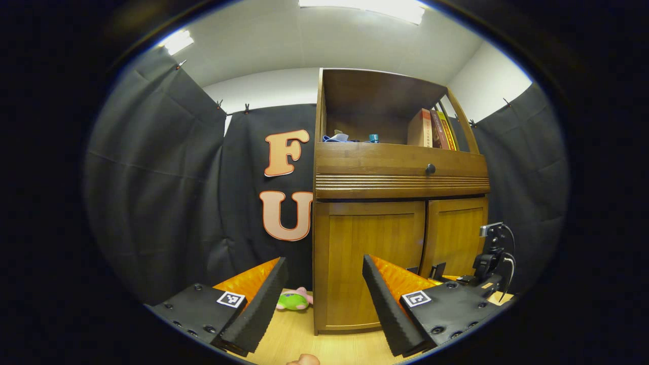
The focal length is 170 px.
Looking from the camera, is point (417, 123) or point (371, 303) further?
point (417, 123)

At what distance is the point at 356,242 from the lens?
1.130 ft

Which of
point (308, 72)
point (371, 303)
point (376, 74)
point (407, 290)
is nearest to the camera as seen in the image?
point (407, 290)

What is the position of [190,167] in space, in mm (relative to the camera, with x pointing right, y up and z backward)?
(-652, 97, -589)

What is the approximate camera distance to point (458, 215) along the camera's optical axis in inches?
13.26

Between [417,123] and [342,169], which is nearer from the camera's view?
[342,169]

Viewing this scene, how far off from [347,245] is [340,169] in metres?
0.20

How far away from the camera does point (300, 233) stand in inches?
30.11

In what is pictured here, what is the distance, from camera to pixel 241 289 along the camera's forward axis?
78 mm

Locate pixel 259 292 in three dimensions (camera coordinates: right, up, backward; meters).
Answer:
(-0.043, -0.081, -0.079)

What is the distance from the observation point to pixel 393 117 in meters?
0.79

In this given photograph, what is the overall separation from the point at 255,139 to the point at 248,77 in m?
1.95

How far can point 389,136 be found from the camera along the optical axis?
0.78 meters

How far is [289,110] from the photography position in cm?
102.5

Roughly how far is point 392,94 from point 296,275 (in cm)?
118.2

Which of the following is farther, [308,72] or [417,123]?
[308,72]

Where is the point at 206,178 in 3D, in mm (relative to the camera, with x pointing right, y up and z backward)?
(-636, 40, -713)

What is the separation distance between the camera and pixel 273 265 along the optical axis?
0.423 feet

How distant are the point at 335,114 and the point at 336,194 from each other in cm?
67.4

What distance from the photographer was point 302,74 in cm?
167.4

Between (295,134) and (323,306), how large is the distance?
0.92 meters

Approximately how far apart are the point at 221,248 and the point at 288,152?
72.4cm

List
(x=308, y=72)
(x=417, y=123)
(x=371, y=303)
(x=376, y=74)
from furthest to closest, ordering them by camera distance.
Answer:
(x=308, y=72)
(x=417, y=123)
(x=376, y=74)
(x=371, y=303)
